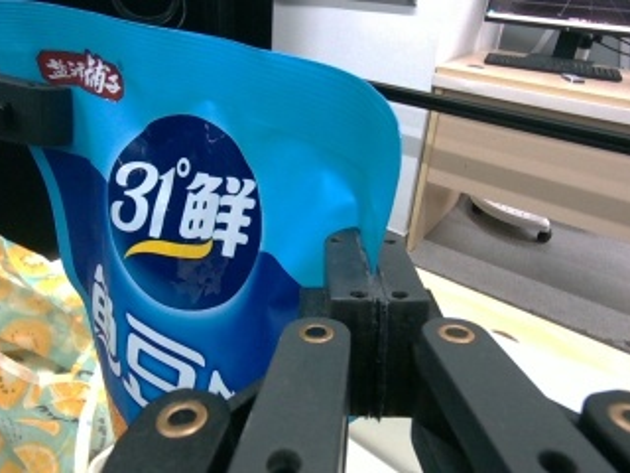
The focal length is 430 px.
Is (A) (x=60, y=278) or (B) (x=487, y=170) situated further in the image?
(B) (x=487, y=170)

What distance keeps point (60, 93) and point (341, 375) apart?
167 mm

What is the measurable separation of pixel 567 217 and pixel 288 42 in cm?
121.8

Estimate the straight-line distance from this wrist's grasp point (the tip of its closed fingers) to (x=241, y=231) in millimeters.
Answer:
47

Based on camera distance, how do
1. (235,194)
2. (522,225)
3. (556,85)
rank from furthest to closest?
1. (522,225)
2. (556,85)
3. (235,194)

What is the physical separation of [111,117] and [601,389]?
52.7 cm

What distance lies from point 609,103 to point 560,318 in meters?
0.719

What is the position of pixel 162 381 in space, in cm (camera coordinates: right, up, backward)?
(-6.5, -6.2, -18.3)

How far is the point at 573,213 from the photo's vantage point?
1361 mm

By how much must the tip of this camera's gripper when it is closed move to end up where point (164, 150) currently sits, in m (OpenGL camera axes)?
(-0.066, 0.038, -0.047)

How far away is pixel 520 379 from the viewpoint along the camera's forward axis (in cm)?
5.8

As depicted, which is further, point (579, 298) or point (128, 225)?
point (579, 298)

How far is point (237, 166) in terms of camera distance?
14.7 centimetres

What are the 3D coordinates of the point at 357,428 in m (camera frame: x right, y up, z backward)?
(0.038, -0.174, -0.386)

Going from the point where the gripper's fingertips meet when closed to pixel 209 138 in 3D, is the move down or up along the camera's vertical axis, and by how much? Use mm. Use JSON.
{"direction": "up", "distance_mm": 40}

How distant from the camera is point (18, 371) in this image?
0.983 ft

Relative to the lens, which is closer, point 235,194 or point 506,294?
point 235,194

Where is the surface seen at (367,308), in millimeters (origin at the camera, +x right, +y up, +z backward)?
(9, -13, -77)

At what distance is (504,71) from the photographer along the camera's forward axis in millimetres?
1394

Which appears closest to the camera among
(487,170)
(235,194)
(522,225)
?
(235,194)

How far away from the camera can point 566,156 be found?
131.2 centimetres

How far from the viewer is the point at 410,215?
169.8 centimetres

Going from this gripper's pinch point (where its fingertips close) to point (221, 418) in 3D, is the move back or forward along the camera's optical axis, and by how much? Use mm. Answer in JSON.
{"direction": "back", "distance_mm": 58}

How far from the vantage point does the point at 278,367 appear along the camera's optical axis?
63mm

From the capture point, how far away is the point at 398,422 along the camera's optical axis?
35.2 centimetres

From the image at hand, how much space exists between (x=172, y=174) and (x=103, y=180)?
0.036m

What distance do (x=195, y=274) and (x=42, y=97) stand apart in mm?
89
